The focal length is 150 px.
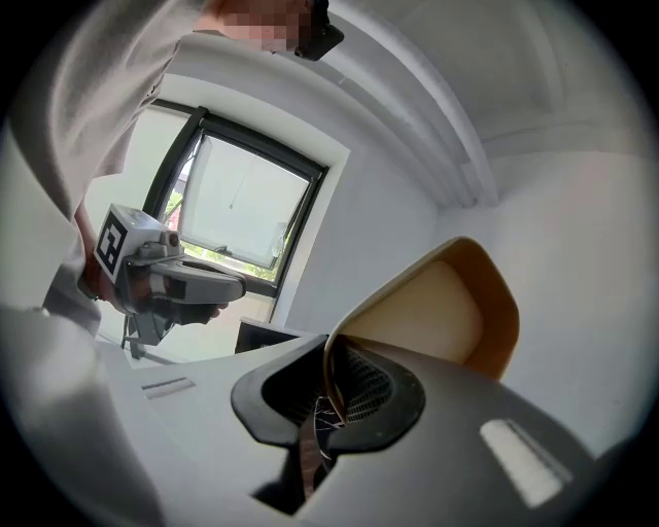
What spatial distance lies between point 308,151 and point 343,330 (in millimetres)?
1055

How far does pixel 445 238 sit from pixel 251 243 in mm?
1525

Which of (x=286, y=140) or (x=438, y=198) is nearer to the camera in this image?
(x=286, y=140)

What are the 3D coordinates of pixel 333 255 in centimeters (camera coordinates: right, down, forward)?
(1.0, -2.9, 80.5)

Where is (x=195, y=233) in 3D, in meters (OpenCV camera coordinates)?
(-0.949, -0.197, 0.872)

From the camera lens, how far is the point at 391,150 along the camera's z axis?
33.49 inches

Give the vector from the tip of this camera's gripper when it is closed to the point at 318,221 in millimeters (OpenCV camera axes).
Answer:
(-57, -255, 670)

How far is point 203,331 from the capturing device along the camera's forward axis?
33.30 inches

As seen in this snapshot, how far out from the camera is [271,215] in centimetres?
104.1

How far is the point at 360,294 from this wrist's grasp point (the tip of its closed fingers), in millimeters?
873

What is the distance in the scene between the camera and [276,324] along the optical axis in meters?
0.83

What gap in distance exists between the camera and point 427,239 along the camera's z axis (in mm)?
1199

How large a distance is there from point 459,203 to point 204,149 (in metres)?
1.94

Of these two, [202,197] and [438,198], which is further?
[438,198]

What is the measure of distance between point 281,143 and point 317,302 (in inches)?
38.83

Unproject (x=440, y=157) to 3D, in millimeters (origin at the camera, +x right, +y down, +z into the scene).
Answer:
(675, -641, 739)

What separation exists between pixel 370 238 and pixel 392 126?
0.68 metres

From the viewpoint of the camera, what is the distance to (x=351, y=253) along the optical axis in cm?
86.2

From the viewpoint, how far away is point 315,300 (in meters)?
0.80

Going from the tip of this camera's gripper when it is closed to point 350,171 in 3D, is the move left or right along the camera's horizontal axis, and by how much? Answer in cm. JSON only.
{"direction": "right", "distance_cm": 11.3}

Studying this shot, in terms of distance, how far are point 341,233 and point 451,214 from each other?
3.452 ft

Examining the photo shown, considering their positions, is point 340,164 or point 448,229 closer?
point 340,164

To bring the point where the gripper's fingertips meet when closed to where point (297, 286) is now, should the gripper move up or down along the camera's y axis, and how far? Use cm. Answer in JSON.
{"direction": "down", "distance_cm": 7.1}

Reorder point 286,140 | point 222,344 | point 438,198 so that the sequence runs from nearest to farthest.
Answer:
point 286,140 → point 222,344 → point 438,198

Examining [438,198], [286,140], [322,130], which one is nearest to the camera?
[322,130]

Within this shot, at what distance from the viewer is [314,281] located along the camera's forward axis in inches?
30.45

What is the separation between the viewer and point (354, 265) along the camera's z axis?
885 millimetres
